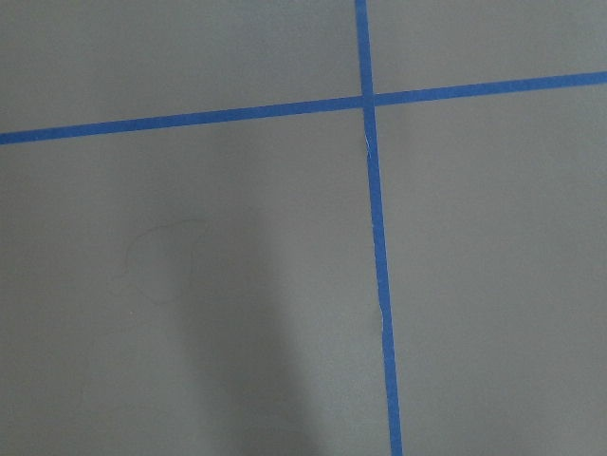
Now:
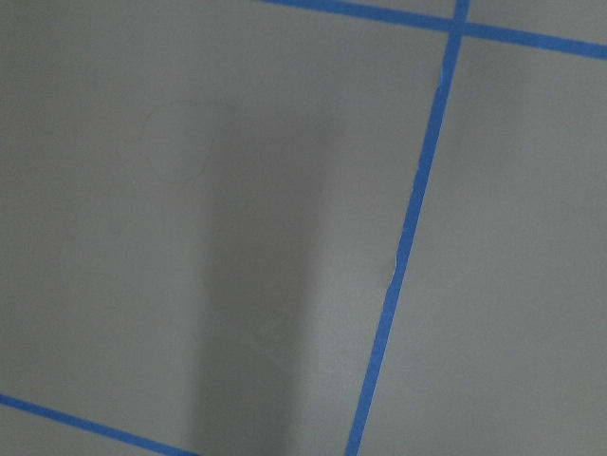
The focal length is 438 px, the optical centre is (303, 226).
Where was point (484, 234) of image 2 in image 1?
[447, 263]
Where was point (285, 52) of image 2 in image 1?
[230, 162]
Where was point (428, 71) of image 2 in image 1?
[355, 143]
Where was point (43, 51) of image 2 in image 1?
[13, 222]
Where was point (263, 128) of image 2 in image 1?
[231, 231]
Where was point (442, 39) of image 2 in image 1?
[359, 114]
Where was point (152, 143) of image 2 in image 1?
[136, 273]
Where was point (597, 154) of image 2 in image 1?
[515, 169]
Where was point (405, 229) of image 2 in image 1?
[380, 279]
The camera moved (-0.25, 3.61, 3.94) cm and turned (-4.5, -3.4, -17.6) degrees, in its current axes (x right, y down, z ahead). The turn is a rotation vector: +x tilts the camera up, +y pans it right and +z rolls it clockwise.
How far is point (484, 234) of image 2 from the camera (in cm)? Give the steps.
Same point in image 1: (447, 263)
Lens distortion: small
Without the rotation = (447, 263) rotated by (4.5, 3.4, 17.6) degrees = (462, 276)
Disparity in y = 276 - 234 = 42 px
Pixels from centre = 276 - 226 = 50 px
Depth = (focal length * move down - pixels from centre * move ahead) / disparity = (438 * 3.61 - 50 * 3.94) / 42 = (1581.18 - 197) / 42 = 1384.18 / 42 = 33.0 cm
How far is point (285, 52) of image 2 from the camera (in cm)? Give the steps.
Same point in image 1: (230, 162)
Lens distortion: small
Without the rotation = (230, 162) rotated by (4.5, 3.4, 17.6) degrees = (283, 112)
Disparity in y = 112 - 52 = 60 px
Pixels from centre = 112 - 226 = -114 px
Depth = (focal length * move down - pixels from centre * move ahead) / disparity = (438 * 3.61 - (-114) * 3.94) / 60 = (1581.18 - (-449.16)) / 60 = 2030.34 / 60 = 33.8 cm
